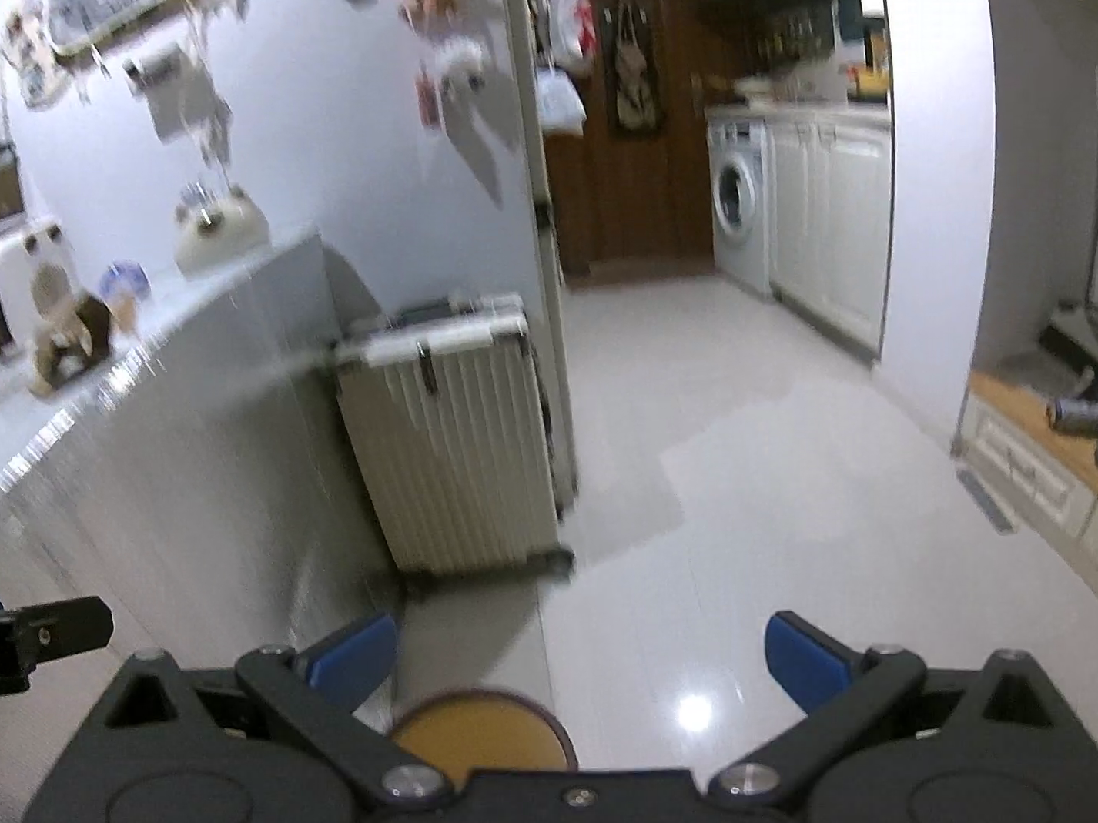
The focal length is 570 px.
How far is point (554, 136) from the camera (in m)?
2.629
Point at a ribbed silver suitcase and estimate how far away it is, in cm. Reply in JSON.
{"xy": [441, 403], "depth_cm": 93.2}
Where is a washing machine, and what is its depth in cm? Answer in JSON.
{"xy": [736, 139], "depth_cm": 227.5}
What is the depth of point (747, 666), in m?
0.947
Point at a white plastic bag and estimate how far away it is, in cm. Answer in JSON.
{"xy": [561, 112], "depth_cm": 215.7}
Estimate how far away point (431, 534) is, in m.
1.081
